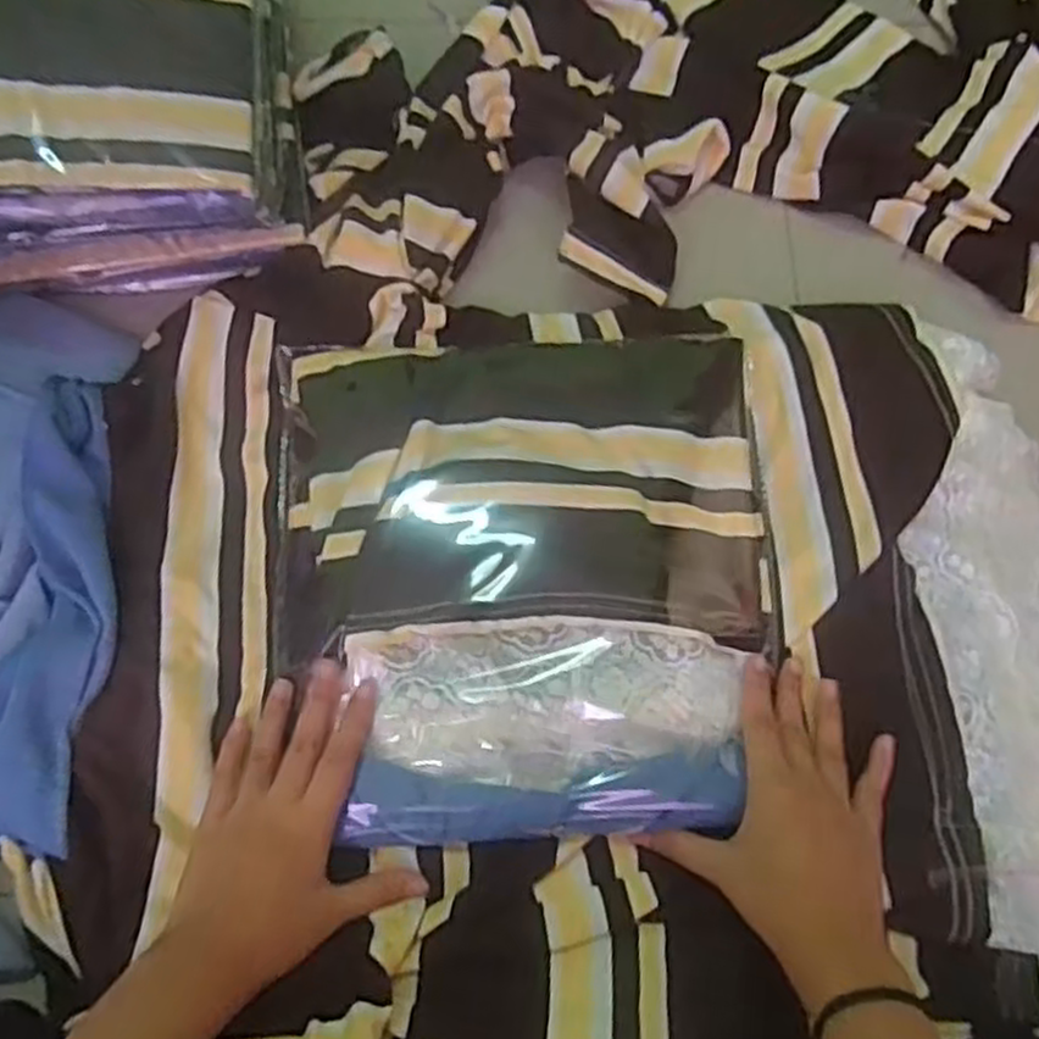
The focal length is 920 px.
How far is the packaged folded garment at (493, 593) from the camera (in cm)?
48.6
